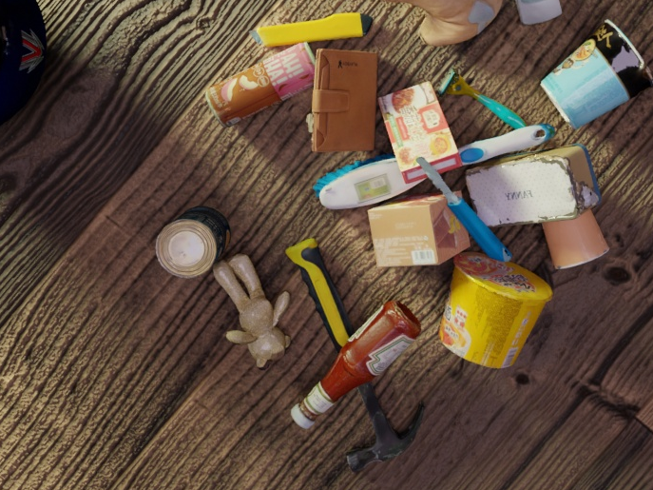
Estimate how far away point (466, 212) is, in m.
1.090
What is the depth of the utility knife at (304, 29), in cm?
114.5
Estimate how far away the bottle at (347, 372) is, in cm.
114.1
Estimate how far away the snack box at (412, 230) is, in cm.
112.5
